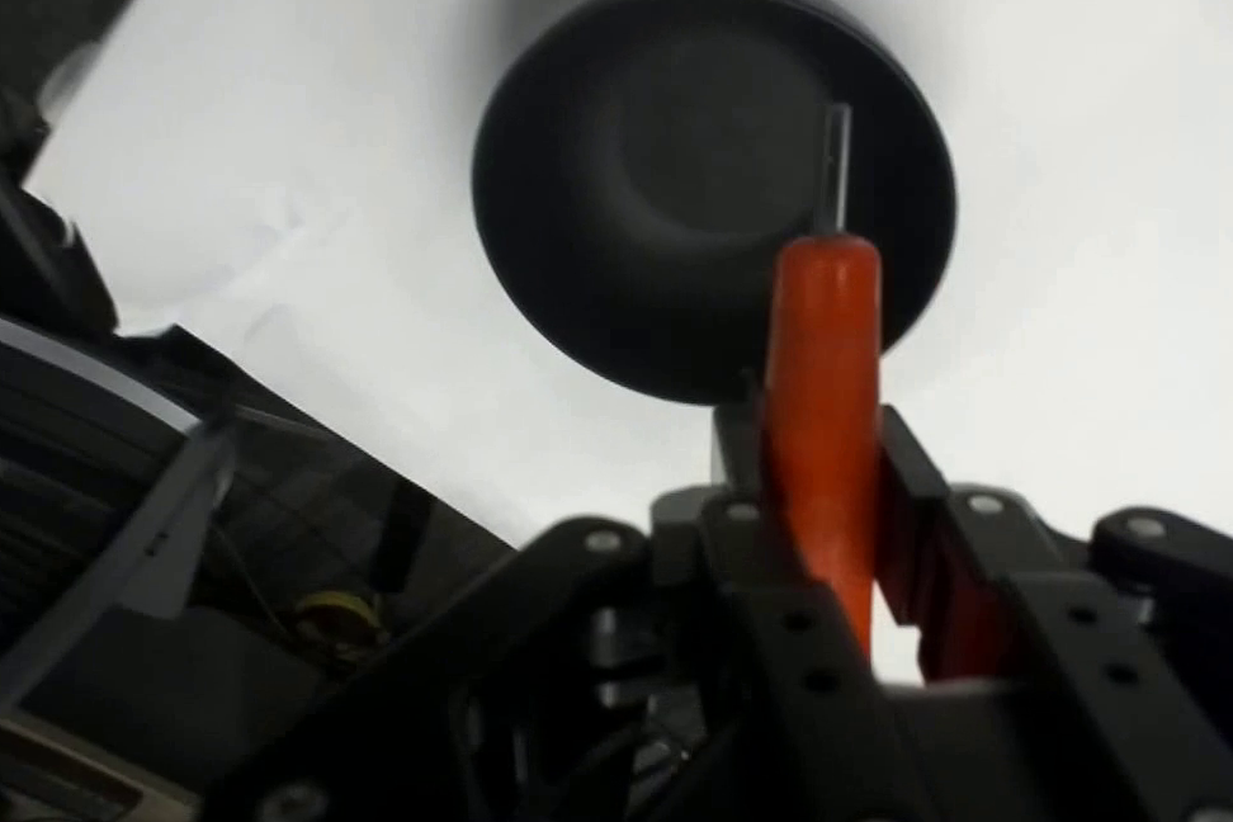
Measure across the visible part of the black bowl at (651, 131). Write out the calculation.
True size ≈ 17.1 cm
Edges: (490, 259), (927, 107)
Apparent size = √((927 − 490)² + (259 − 107)²) = 463 px
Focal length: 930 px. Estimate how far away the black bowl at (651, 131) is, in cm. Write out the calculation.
Distance = focal length × true size / apparent size = 930 × 17.1 / 463 = 34.3 cm
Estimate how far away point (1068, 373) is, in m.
0.437
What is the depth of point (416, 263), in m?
0.454
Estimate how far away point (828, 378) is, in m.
0.149
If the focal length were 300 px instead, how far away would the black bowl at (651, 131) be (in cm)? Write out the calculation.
Distance = focal length × true size / apparent size = 300 × 17.1 / 463 = 11.1 cm
